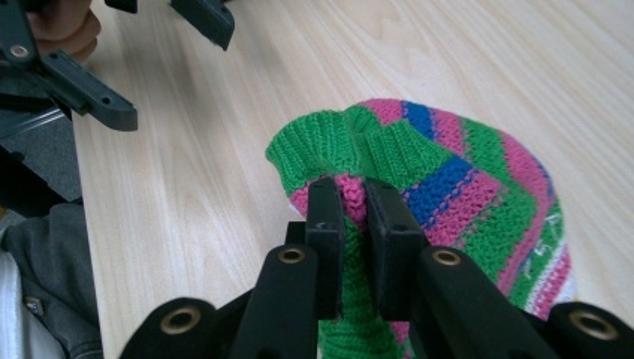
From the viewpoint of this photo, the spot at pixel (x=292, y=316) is 5.2 centimeters away.
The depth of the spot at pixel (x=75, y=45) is 19.3 centimeters.
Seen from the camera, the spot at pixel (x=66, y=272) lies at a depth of 29.7 centimeters.
